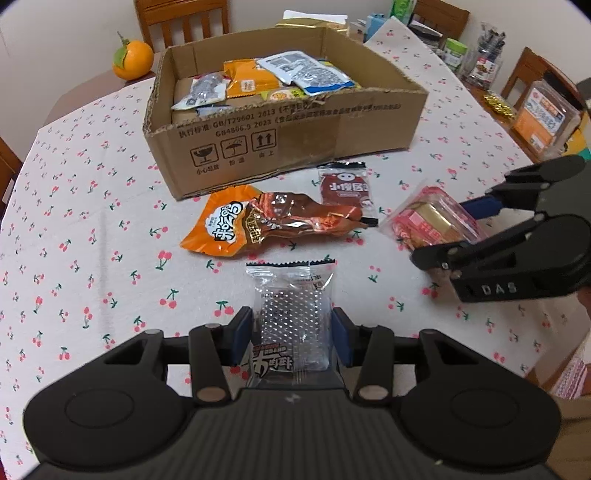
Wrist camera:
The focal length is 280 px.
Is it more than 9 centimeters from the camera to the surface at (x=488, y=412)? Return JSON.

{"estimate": false}

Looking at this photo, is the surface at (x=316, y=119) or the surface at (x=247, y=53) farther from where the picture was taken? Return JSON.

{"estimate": "surface at (x=247, y=53)"}

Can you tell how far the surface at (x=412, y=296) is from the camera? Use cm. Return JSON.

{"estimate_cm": 19.2}

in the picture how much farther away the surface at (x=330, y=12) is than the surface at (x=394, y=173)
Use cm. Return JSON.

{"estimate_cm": 72.7}

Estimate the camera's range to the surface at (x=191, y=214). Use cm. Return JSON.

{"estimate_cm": 22.4}

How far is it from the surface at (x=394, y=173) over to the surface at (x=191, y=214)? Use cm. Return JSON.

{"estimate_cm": 19.6}

